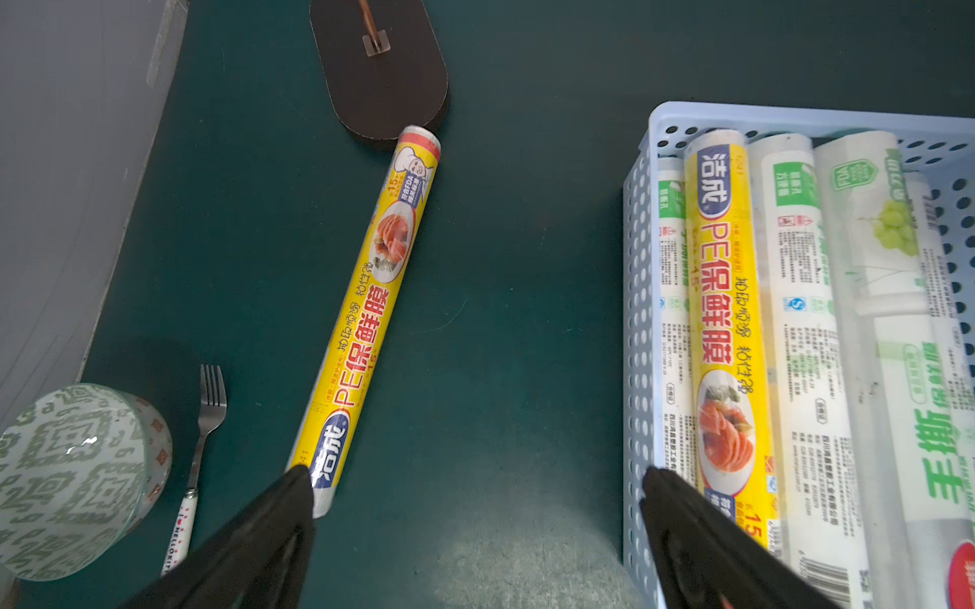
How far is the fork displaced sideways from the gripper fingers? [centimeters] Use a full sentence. The TCP must translate sideways to align with the fork, by 23.9 cm left.
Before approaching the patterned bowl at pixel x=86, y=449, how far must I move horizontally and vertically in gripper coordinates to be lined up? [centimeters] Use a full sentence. The alignment correction needed for the patterned bowl at pixel x=86, y=449 in the gripper's frame is 26.9 cm left and 10.3 cm down.
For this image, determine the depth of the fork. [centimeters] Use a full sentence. Looking through the camera, the fork is about 30.0 cm away.
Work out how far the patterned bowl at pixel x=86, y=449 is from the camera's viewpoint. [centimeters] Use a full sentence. The distance from the camera to the patterned bowl at pixel x=86, y=449 comes out to 23.0 cm.
